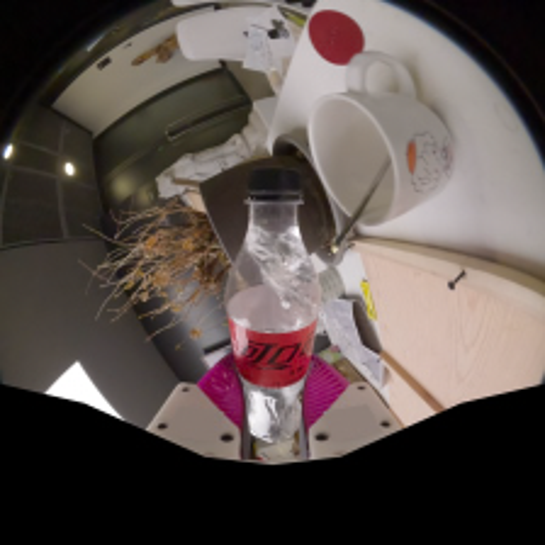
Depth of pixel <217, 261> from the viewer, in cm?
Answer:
It's 38.0 cm away.
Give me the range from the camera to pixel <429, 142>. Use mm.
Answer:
Its depth is about 75 mm.
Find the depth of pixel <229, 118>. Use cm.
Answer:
Looks like 234.1 cm.
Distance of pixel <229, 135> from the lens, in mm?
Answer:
It's about 2396 mm away.
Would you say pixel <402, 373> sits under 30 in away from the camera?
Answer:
Yes
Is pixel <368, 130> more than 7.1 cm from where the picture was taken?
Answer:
Yes
